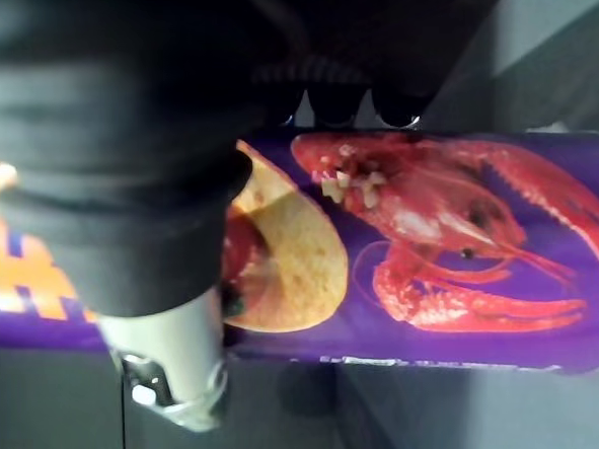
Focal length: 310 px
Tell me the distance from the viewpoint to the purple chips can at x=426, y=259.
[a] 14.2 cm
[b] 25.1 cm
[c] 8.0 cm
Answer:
[c]
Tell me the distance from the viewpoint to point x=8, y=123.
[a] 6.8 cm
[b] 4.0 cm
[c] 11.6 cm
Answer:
[b]
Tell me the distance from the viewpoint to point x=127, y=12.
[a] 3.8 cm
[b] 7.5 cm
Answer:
[a]
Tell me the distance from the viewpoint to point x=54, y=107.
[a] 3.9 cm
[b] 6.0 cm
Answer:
[a]
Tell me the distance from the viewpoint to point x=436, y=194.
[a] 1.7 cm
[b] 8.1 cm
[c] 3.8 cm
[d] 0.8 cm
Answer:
[b]
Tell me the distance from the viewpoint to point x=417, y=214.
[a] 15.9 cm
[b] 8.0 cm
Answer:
[b]
